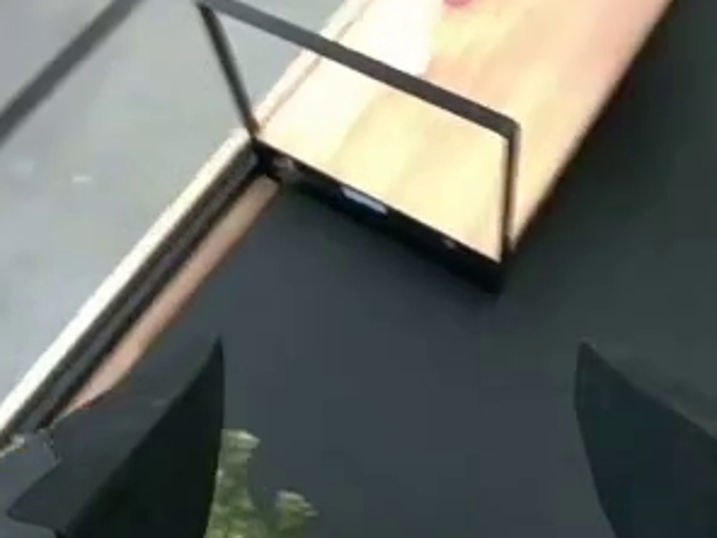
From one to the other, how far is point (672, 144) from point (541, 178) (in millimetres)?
123

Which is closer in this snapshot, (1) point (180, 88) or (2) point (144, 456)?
(2) point (144, 456)

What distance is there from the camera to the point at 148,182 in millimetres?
1656

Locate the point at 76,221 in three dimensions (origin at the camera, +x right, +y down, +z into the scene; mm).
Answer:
(-597, -100, 1631)

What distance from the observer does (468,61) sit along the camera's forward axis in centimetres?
57.1

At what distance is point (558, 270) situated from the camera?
536mm

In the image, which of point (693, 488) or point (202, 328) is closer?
point (693, 488)

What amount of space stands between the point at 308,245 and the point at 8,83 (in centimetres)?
159.0

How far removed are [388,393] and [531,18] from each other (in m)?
0.299

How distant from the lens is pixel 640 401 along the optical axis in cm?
8.9

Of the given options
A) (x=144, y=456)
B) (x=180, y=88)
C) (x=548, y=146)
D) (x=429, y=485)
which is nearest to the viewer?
(x=144, y=456)

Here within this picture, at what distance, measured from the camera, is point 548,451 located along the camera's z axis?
19.00 inches

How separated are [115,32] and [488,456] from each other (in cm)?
171.7

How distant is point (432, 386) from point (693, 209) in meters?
0.220

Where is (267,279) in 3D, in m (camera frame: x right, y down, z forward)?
(-0.065, 0.007, 0.559)

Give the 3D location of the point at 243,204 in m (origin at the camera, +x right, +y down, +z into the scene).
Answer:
(-0.087, -0.049, 0.587)

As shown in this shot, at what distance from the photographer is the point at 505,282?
0.533 m

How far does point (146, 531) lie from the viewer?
75mm

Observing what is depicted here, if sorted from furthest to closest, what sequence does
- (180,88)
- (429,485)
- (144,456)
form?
(180,88) → (429,485) → (144,456)

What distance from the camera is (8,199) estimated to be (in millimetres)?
1685

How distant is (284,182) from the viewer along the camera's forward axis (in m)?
0.589

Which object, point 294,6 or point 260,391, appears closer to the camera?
point 260,391

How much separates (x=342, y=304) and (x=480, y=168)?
13.1 centimetres
